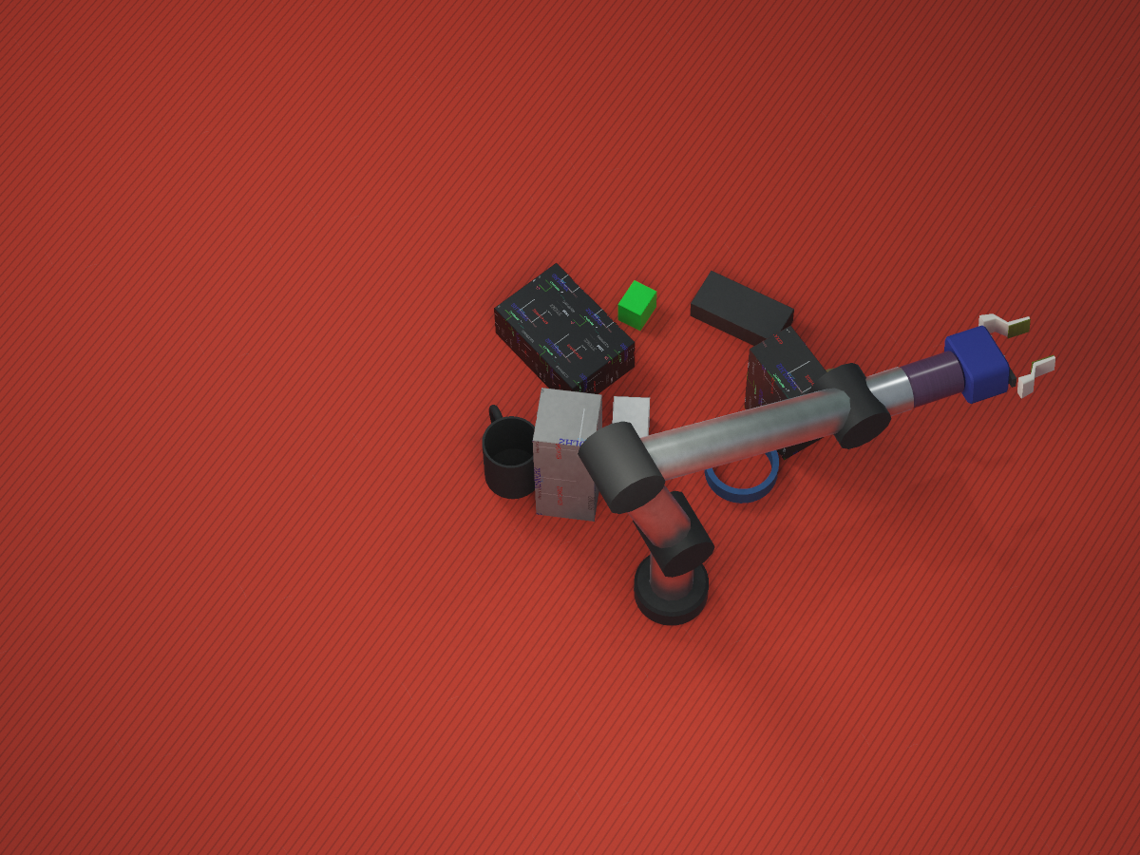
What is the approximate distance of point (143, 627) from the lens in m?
3.45

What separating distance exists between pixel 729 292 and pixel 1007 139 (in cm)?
45.3

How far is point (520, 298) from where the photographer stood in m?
3.59

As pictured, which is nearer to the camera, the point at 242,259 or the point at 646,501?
the point at 646,501

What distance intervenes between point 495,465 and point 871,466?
0.47 metres

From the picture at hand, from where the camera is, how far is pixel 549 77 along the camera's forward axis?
382.2cm

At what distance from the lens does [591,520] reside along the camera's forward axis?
350.8 centimetres

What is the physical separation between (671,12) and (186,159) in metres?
0.68

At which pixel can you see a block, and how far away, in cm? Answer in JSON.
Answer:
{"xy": [636, 305], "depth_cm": 360.7}

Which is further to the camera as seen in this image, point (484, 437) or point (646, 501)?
point (484, 437)

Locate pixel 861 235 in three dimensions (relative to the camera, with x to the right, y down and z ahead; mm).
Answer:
(378, -250, 3700)

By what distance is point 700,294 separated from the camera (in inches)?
142.62

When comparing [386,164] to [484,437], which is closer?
[484,437]

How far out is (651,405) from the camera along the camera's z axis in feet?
11.77

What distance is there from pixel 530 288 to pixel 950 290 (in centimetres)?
54.2

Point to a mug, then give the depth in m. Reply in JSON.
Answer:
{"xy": [508, 455], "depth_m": 3.551}

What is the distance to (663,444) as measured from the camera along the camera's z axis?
10.214ft

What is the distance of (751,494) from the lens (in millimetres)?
3502

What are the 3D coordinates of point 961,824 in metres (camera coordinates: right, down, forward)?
(0.456, 0.462, 3.322)
